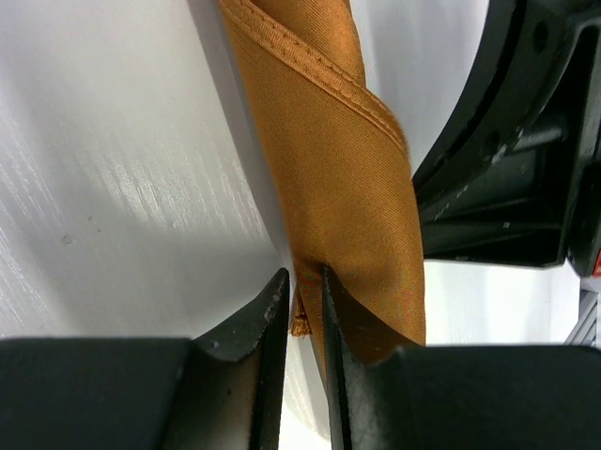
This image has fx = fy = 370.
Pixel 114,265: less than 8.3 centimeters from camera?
Nope.
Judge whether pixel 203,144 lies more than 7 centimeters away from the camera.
Yep.
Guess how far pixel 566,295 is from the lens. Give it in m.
0.414 meters.
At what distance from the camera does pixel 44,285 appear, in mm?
98 millimeters.
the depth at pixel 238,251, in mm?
136 millimeters.
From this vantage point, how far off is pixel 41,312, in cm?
9.9 centimeters.
